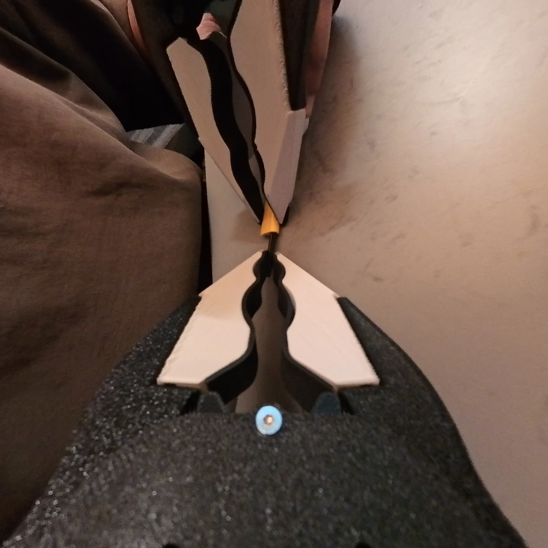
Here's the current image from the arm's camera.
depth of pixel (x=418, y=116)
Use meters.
0.117 meters

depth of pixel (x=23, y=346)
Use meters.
0.139 meters

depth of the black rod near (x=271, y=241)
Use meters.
0.155 meters

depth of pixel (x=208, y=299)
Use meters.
0.093 meters

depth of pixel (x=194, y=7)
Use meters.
0.105 meters

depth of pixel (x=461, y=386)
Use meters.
0.091 meters

